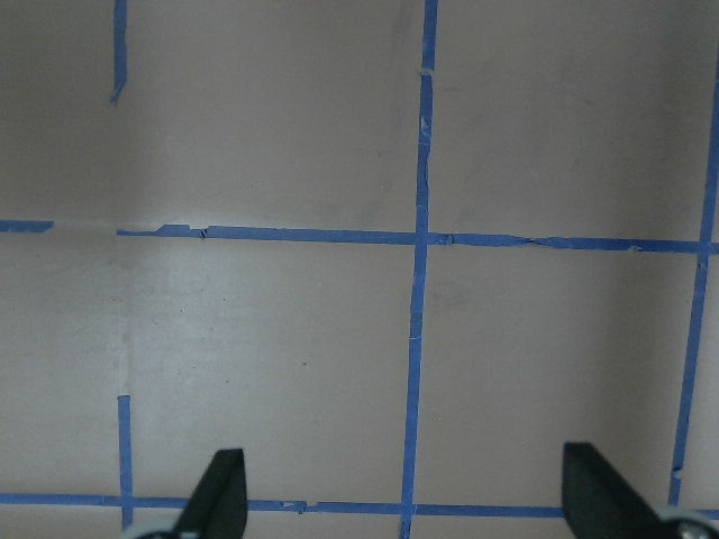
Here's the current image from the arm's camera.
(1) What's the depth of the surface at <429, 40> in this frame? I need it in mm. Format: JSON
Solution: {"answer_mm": 413}
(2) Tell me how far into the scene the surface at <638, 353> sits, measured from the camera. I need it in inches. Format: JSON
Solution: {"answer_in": 17.6}
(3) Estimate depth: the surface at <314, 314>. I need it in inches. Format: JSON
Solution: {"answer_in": 17.3}
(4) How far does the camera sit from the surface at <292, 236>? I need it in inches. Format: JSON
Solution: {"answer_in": 17.0}
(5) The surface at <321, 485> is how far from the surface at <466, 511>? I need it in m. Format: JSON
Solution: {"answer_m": 0.131}
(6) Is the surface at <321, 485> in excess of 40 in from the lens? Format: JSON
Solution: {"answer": false}
